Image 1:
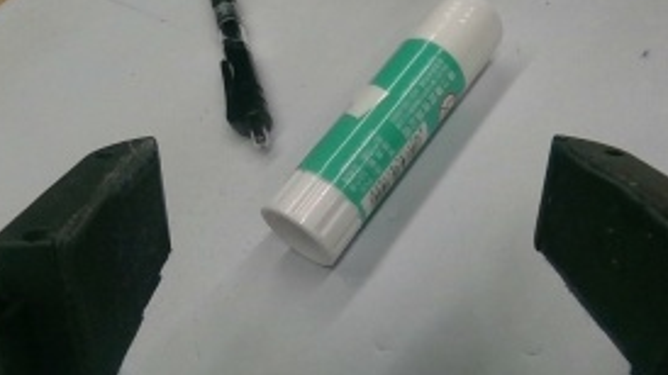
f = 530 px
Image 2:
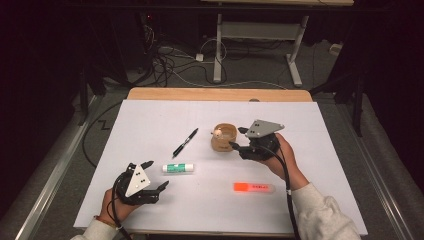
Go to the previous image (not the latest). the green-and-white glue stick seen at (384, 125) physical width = 25 mm.
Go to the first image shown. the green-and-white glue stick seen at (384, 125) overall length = 98 mm.
